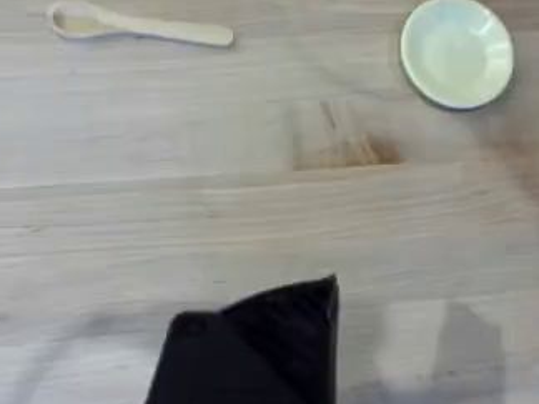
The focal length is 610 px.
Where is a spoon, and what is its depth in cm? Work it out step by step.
Position in the image: (82, 20)
Edge pixels: (48, 18), (224, 27)
Apparent size = √((224 - 48)² + (27 - 18)²) = 176 px
Physical size ≈ 10.6 cm
Depth = focal length × physical size / apparent size = 610 × 10.6 / 176 = 36.7 cm
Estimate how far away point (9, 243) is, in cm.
34.8
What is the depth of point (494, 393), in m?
0.389
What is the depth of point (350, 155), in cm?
39.4
